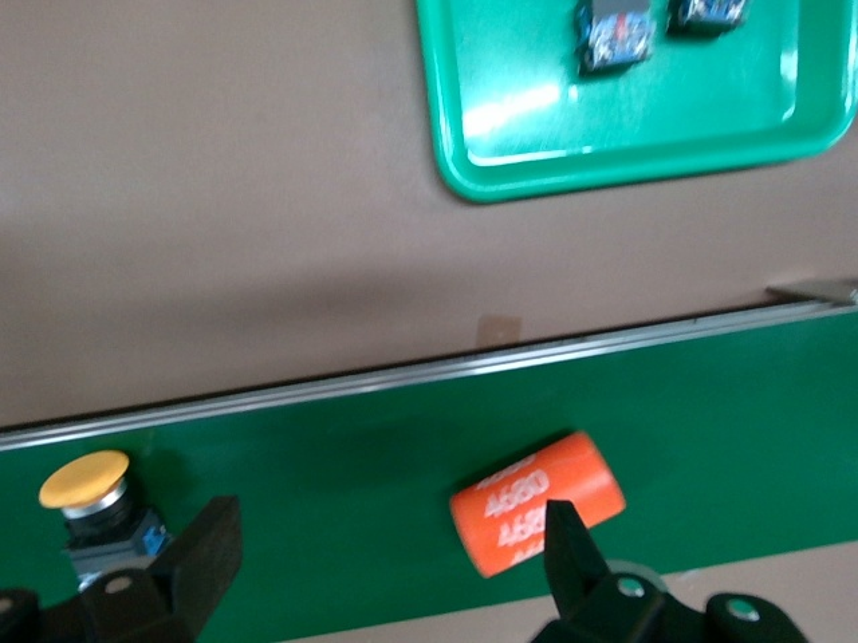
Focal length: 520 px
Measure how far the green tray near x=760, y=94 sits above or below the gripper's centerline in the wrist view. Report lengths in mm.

up: 185

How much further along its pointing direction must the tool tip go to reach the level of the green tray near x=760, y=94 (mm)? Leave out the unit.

181

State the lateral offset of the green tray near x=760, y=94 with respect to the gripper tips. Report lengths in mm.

right: 220

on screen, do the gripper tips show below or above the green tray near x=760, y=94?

below

